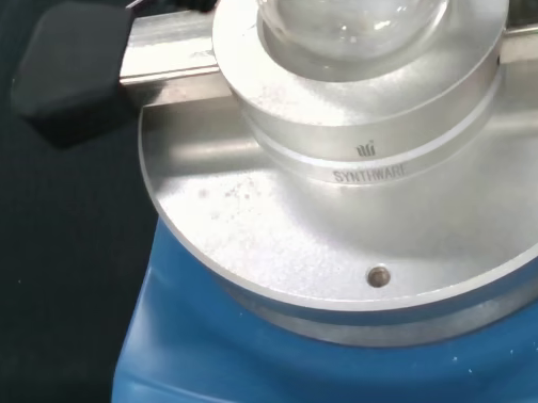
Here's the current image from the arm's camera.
* **the black handle near [67, 93]_width (cm):** 2.8
* **length (the black handle near [67, 93]) (cm):** 4.2
* **distance from camera to the black handle near [67, 93] (cm):** 17.5
